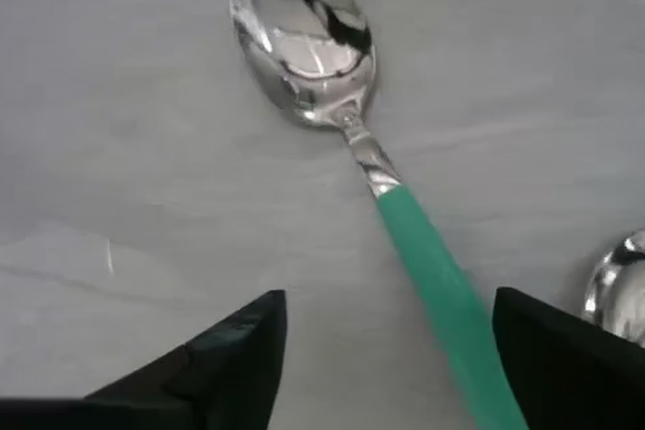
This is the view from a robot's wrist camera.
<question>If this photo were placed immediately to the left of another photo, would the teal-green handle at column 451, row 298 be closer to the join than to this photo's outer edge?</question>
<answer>Yes</answer>
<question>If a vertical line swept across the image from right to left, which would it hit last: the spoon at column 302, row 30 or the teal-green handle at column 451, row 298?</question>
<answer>The spoon</answer>
